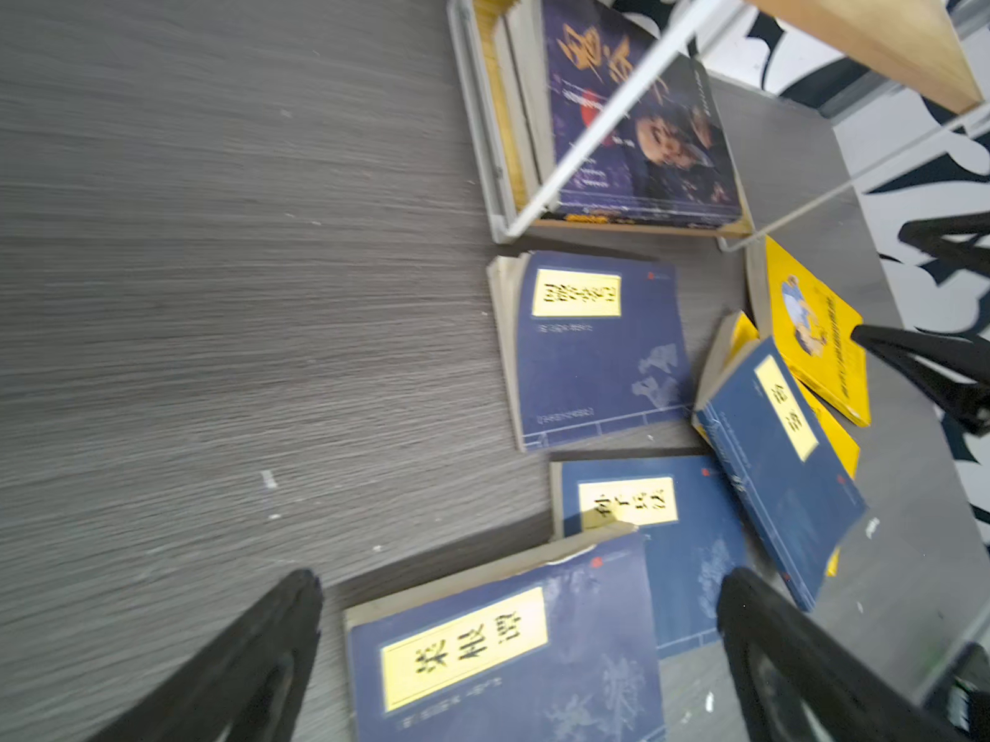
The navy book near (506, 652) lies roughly 6.9 in from the fingertips.
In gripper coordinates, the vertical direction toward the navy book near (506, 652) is down.
